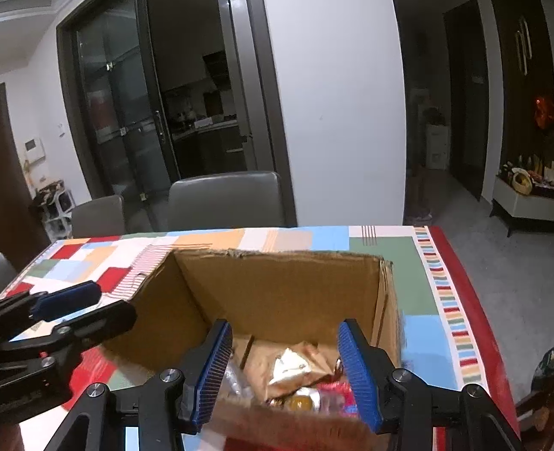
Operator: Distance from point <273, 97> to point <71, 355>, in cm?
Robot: Approximately 128.2 centimetres.
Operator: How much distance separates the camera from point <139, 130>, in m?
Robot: Approximately 1.504 metres.
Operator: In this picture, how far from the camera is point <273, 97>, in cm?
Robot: Approximately 116.9 centimetres.
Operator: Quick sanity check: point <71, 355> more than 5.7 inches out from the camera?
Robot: No.
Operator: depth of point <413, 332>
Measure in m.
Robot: Approximately 0.301 metres.
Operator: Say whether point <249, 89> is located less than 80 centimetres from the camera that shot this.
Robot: No.
